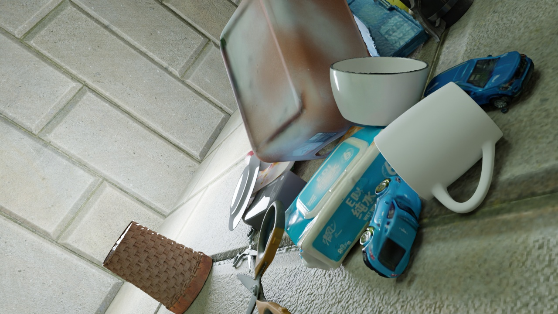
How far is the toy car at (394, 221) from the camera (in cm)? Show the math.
Edge pixels: (405, 182), (376, 273)
Physical size ~ 9.2 cm
Size in pixels = sqrt((405 - 376)**2 + (273 - 182)**2) = 96 px
Focal length ~ 400 px
Distance = focal length * physical size / size in pixels = 400 * 9.2 / 96 = 38.3 cm
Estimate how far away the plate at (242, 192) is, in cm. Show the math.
Edge pixels: (256, 156), (229, 230)
Physical size ~ 16.9 cm
Size in pixels = sqrt((256 - 229)**2 + (230 - 156)**2) = 79 px
Distance = focal length * physical size / size in pixels = 400 * 16.9 / 79 = 85.6 cm
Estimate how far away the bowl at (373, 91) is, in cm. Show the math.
Edge pixels: (330, 80), (427, 80)
Physical size ~ 11.9 cm
Size in pixels = 427 - 330 = 97 px
Distance = focal length * physical size / size in pixels = 400 * 11.9 / 97 = 49.1 cm
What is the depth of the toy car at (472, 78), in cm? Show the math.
Edge pixels: (433, 77), (520, 94)
Physical size ~ 9.4 cm
Size in pixels = sqrt((520 - 433)**2 + (94 - 77)**2) = 89 px
Distance = focal length * physical size / size in pixels = 400 * 9.4 / 89 = 42.2 cm
